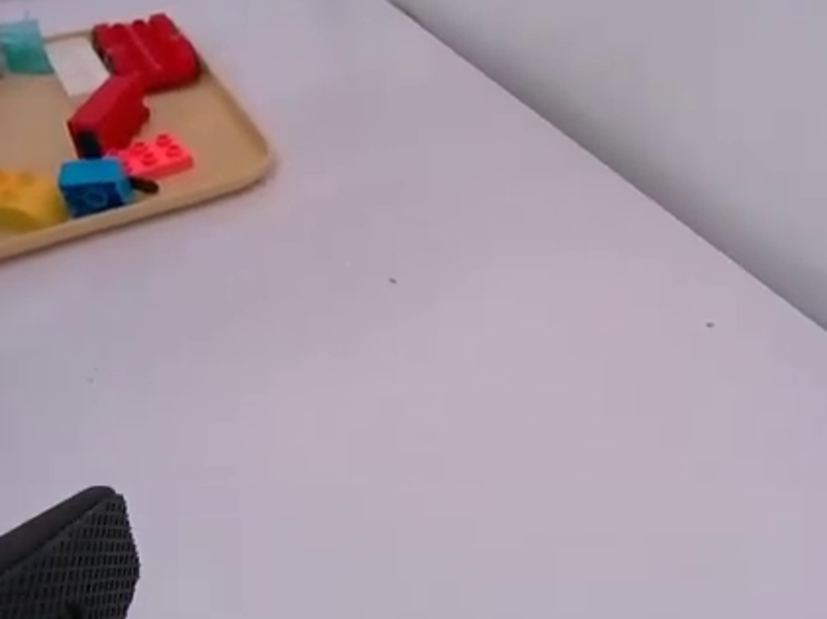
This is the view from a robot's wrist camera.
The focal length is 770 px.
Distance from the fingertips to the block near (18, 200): 17.2 in.
